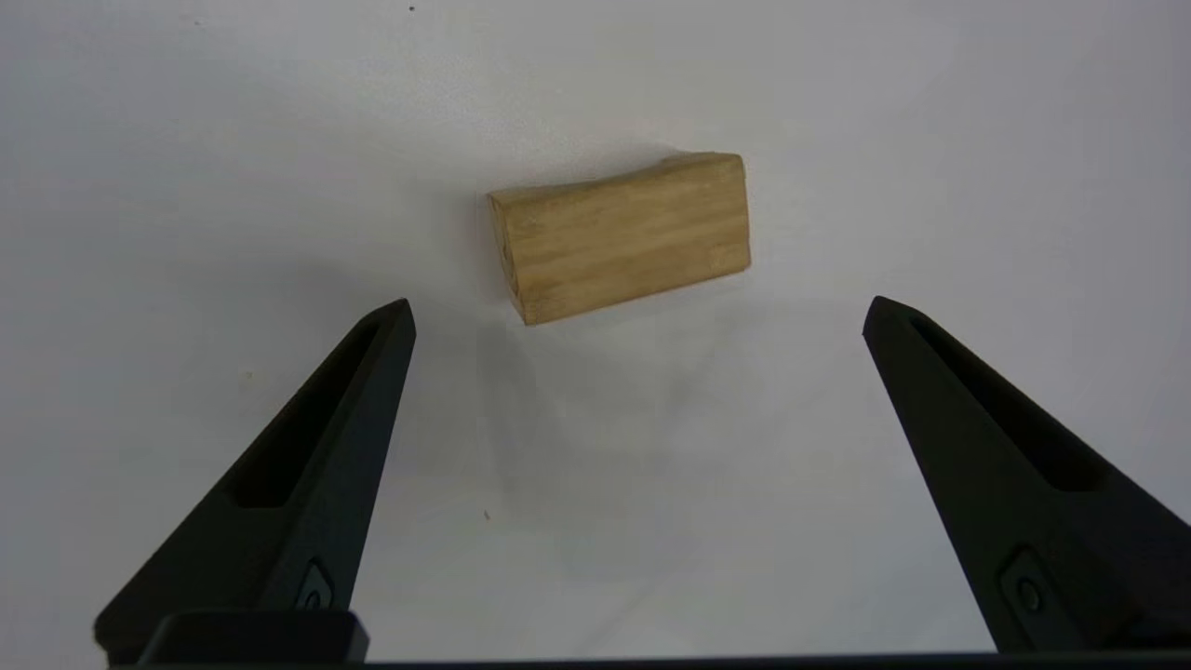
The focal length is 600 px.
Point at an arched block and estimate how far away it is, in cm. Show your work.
Pixel: (622, 238)
Endpoints: (615, 176), (639, 298)
Size in the image = √((639 - 615)² + (298 - 176)²) = 124 px
Actual size ≈ 2.9 cm
Depth = focal length · actual size / size in the image = 600 · 2.9 / 124 = 14.0 cm
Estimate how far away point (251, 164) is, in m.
0.138
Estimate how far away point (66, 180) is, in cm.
12.9
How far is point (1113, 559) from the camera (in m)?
0.065
